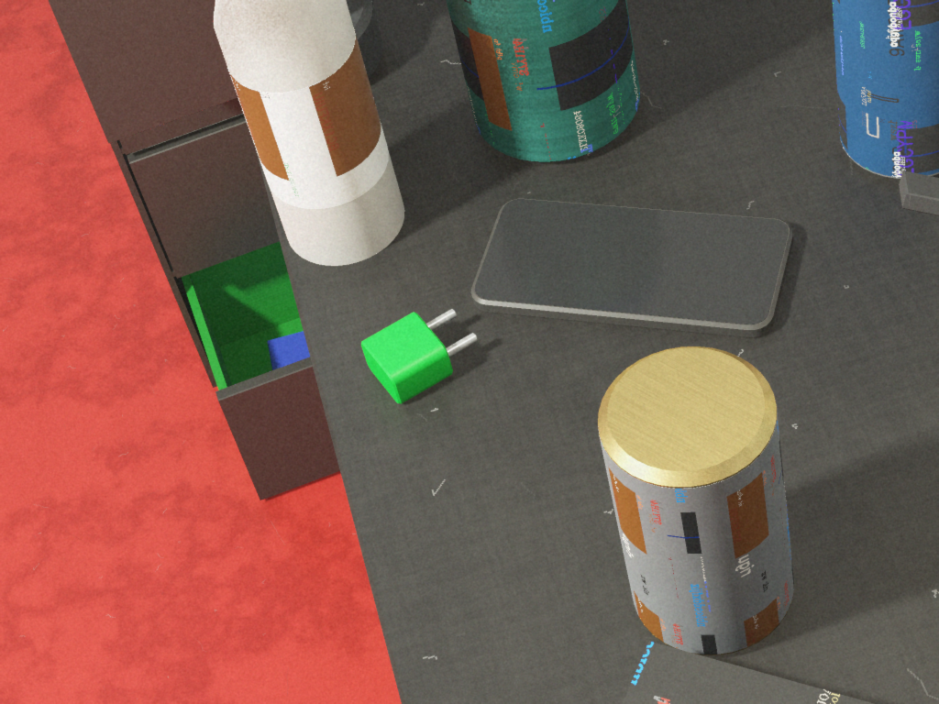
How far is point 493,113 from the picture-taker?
1.02 meters

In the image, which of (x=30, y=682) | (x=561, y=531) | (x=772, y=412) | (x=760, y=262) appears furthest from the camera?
(x=30, y=682)

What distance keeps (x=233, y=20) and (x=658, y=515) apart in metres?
0.30

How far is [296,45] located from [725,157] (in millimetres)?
230

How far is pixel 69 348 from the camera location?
2.14 metres

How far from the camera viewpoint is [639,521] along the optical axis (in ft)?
2.56

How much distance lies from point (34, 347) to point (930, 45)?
4.566 ft

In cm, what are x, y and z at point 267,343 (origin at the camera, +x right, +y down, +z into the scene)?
(-20.1, -0.9, 208.1)

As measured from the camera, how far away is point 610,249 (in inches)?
38.71

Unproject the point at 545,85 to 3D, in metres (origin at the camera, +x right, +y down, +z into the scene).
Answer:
(0.036, -0.126, 0.993)

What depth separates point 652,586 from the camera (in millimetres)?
813

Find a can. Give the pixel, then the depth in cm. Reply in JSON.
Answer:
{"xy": [700, 498], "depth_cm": 75.6}

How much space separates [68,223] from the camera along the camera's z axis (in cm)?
225.9

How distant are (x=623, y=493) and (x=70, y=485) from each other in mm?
1320

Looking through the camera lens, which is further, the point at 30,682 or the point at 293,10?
the point at 30,682

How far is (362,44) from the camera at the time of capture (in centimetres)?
108.3

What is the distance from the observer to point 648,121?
3.433ft

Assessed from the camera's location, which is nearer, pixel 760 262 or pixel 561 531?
pixel 561 531
